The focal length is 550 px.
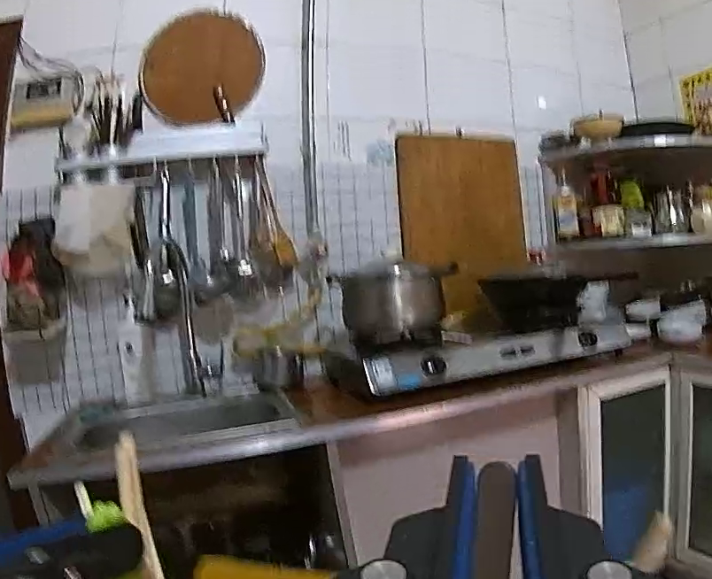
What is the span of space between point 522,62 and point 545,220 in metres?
0.59

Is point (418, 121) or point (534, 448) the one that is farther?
point (418, 121)

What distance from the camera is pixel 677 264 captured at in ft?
5.55

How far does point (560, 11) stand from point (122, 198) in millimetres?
1708

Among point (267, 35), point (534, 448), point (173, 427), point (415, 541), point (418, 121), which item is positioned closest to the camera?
point (415, 541)

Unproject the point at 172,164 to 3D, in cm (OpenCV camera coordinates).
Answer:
(-50.6, -33.3, 139.0)

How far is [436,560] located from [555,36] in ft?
7.10

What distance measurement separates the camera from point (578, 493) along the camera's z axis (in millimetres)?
1162

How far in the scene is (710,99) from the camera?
159.5 centimetres

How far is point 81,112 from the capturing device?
135.0 centimetres

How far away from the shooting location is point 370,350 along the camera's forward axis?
1.18 meters

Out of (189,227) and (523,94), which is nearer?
(189,227)

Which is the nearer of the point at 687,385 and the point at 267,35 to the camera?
the point at 687,385

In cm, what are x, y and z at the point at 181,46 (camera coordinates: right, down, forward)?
(-54.2, -69.8, 143.4)

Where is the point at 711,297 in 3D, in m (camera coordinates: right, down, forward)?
(1.174, 0.013, 1.545)

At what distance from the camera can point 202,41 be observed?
1.45 meters

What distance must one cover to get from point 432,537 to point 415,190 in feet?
5.25

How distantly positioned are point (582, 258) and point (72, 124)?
5.549 ft

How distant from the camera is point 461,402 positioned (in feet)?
3.43

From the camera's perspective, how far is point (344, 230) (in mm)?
1592

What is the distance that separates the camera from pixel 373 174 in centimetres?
162.6

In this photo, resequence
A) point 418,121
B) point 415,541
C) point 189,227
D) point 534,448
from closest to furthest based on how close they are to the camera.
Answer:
point 415,541
point 534,448
point 189,227
point 418,121

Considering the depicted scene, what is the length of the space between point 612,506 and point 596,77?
1.61 m
